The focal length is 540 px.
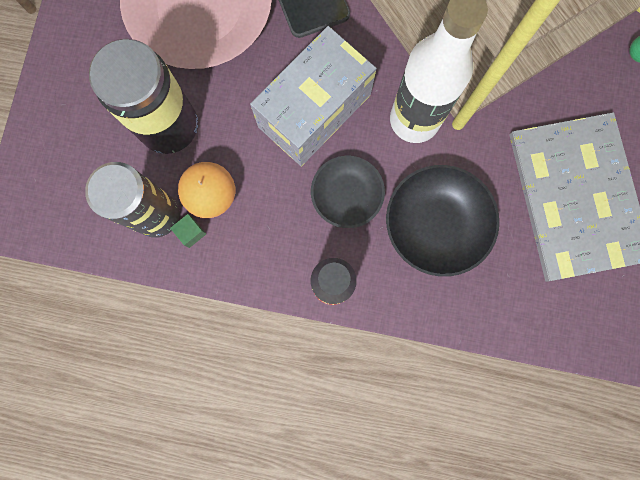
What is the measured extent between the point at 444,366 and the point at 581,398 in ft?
1.186

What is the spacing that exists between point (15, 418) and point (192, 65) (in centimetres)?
120.9

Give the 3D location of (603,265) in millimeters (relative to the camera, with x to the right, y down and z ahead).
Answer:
(314, 28, 600)

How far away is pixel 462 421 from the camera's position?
54.97 inches

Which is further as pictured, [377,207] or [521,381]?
[521,381]

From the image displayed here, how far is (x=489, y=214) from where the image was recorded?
0.598 metres

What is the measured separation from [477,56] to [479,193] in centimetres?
16.5

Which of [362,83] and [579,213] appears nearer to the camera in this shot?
[362,83]

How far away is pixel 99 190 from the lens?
1.602 feet

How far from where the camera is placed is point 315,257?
2.015 ft

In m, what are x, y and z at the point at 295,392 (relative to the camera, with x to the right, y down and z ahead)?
(-0.064, 0.397, 1.408)

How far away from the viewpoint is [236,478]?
4.529 ft

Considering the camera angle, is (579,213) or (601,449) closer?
(579,213)

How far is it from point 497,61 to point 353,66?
6.10 inches

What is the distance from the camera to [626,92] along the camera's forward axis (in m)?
0.638

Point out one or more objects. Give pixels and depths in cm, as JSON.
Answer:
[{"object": "bottle", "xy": [333, 281], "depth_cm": 50.2}]

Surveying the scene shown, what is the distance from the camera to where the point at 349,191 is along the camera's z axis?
2.033 feet

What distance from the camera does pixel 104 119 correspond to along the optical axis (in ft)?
2.089
